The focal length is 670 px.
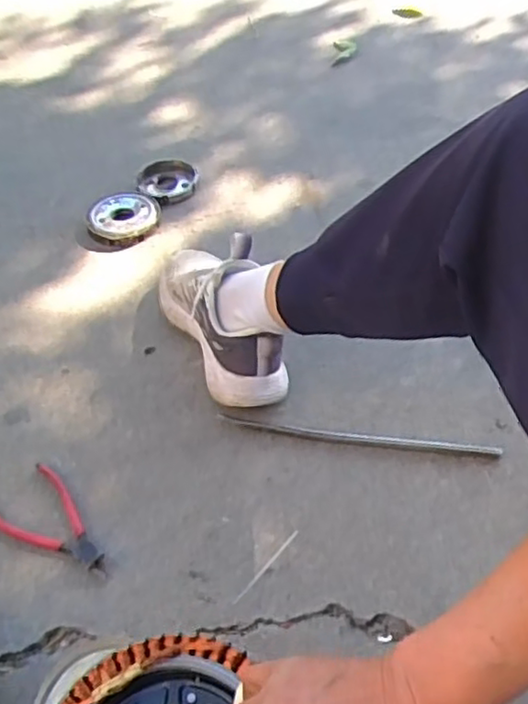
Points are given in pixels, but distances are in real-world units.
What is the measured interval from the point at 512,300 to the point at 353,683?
0.250 m

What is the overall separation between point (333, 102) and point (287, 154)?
0.181 metres

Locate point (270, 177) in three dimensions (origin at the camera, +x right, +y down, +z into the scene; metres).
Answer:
(0.010, -0.266, 1.022)

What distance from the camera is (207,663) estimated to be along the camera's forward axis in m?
0.465

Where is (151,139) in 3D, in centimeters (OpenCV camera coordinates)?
(-17.9, -33.7, 106.8)

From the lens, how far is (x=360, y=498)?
2.217 feet

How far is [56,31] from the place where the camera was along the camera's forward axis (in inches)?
48.99

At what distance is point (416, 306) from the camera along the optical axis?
0.498 m

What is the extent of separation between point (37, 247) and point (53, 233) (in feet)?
0.110

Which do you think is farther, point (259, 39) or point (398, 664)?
point (259, 39)

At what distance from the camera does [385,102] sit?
1.123m

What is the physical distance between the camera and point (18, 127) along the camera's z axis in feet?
3.512

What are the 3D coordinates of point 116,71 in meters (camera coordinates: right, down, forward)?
(-0.263, -0.500, 1.201)

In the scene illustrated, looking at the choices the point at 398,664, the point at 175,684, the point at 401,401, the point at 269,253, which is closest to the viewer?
the point at 398,664

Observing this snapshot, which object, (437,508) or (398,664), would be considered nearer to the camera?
(398,664)

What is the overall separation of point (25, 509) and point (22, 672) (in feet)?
0.512

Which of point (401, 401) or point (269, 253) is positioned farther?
point (269, 253)

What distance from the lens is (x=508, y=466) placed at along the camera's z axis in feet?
2.282

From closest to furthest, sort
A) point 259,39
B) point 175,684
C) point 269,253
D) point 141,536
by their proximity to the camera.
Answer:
point 175,684 → point 141,536 → point 269,253 → point 259,39

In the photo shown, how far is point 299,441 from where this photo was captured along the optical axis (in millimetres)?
722

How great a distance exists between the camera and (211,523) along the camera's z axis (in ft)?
2.182

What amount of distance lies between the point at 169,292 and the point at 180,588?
0.348m

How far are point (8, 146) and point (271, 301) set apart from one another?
0.626m
